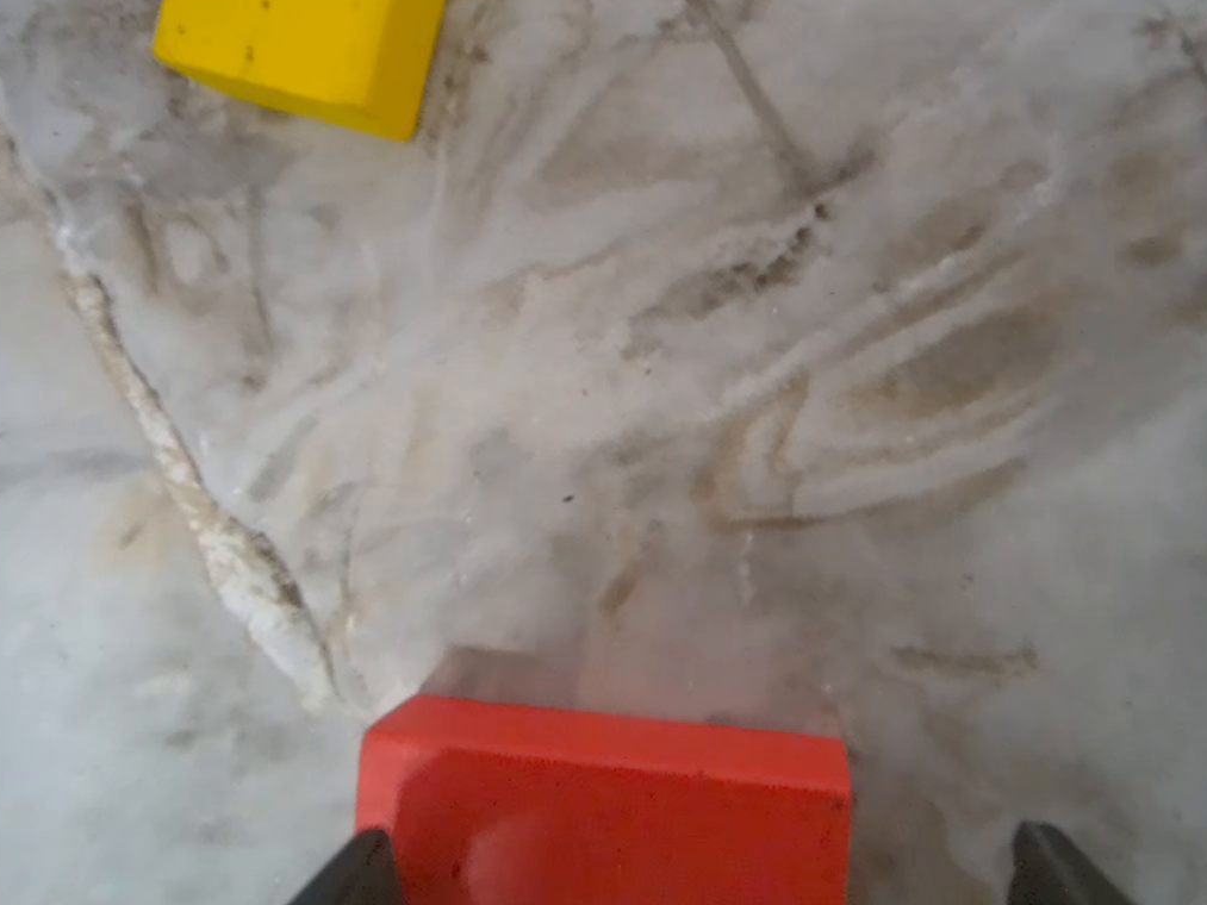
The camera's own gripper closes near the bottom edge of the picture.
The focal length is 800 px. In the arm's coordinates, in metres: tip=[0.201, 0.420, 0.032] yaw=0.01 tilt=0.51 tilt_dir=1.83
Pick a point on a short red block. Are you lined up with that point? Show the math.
Short red block: at (622, 894)
Where the gripper would land: (714, 872)
Gap right in the image ≈ -0.010 m
Gap up in the image ≈ -0.002 m
Image right, in the arm's axes = (cos(yaw), sin(yaw)) = (cos(0.01), sin(0.01)) = (1.000, 0.010)
Image up, in the arm's axes = (-sin(yaw), cos(yaw)) = (-0.010, 1.000)
Move = gap right × image right + gap up × image up = -0.010 × (1.000, 0.010) + (-0.002) × (-0.010, 1.000) = (-0.010, -0.002) m
New position = tip + move = (0.201, 0.420) + (-0.010, -0.002) = (0.191, 0.418) m
Length of the move = √((-0.010)² + (-0.002)²) = 0.010 m
Lined up (within 0.02 m)? 0.010 < 0.02, so yes
